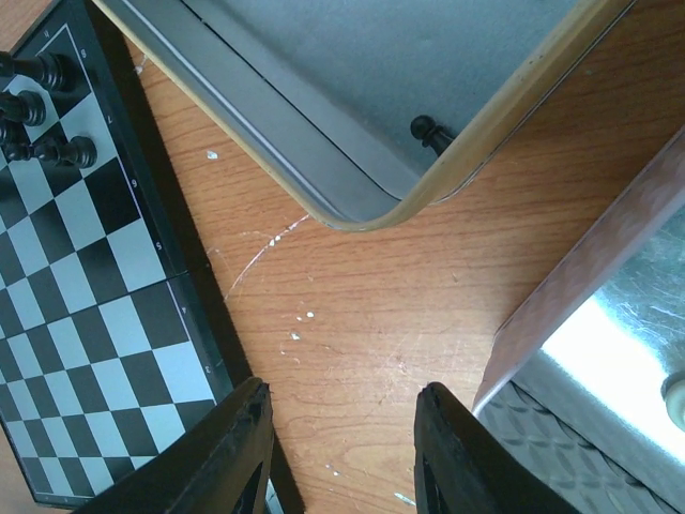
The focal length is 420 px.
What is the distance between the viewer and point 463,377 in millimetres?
162

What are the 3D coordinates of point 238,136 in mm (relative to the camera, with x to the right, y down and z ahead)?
(-28, -32, 113)

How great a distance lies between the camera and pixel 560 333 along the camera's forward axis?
0.455ft

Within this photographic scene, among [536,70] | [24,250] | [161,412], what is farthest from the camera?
[24,250]

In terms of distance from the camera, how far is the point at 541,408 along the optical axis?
5.69 inches

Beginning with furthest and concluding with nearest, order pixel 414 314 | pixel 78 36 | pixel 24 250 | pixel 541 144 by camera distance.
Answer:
1. pixel 24 250
2. pixel 78 36
3. pixel 414 314
4. pixel 541 144

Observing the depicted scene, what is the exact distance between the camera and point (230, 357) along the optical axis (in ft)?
0.68

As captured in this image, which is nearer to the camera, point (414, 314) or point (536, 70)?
point (536, 70)

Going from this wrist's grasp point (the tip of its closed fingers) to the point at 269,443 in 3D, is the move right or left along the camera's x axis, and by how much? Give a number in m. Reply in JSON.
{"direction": "left", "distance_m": 0.018}

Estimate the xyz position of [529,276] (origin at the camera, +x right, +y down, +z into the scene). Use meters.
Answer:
(0.064, 0.007, 0.142)

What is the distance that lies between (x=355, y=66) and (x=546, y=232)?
88 mm

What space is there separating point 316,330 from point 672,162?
140 millimetres

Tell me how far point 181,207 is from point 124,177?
0.098ft

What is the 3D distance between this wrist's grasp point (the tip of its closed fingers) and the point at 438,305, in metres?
0.07

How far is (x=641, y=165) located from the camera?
0.12 m

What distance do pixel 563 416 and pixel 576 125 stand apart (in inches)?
3.80

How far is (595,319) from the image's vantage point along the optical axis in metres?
0.13

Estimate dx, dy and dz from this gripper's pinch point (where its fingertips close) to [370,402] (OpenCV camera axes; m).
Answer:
(0.011, 0.032, 0.090)

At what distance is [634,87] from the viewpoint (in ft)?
0.38

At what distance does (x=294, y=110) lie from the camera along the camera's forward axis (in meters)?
0.16

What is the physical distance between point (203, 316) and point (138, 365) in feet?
0.21

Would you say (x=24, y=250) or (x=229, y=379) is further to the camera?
(x=24, y=250)

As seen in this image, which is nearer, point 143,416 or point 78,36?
point 78,36

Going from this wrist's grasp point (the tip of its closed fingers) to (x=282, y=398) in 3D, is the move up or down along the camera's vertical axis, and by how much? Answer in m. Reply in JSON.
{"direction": "down", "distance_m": 0.040}

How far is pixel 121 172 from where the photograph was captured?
201 millimetres

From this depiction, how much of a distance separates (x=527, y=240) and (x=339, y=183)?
0.07m

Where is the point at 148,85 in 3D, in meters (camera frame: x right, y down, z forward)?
(-0.094, -0.082, 0.201)
